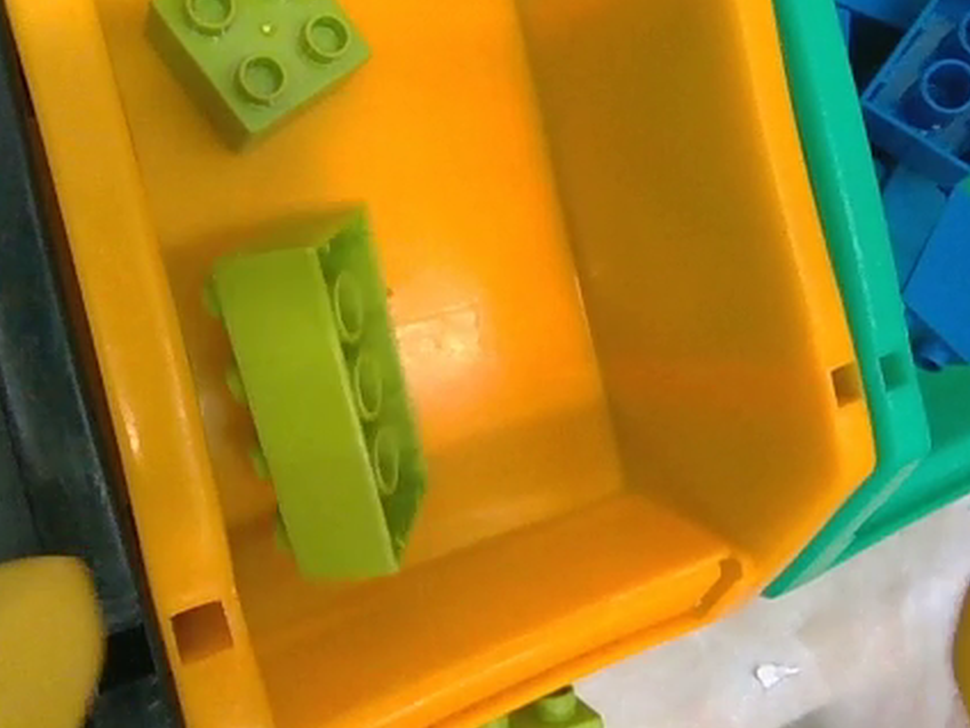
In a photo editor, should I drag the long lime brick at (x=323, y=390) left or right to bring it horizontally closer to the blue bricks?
right

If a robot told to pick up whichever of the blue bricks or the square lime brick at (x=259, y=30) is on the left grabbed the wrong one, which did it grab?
the blue bricks

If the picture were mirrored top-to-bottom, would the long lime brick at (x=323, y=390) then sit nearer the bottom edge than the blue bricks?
no

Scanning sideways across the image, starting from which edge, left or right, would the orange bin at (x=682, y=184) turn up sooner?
right

